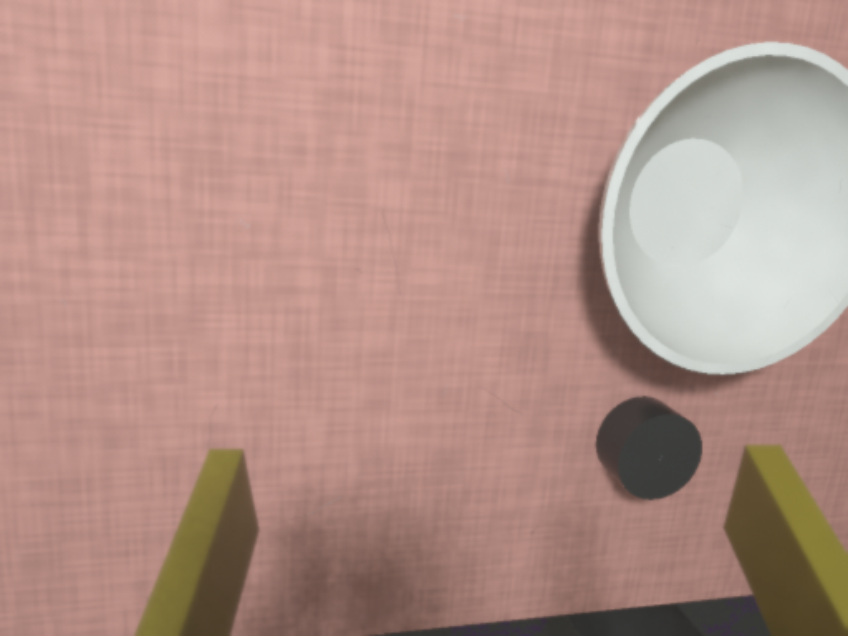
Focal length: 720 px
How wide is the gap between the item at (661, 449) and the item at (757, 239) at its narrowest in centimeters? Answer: 4 cm
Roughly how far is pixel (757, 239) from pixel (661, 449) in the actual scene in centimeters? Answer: 10 cm
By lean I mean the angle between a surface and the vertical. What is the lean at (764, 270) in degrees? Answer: 40 degrees
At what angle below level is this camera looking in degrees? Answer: 69 degrees
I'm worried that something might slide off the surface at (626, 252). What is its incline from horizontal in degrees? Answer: 48 degrees
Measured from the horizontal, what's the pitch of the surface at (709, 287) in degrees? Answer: 47 degrees
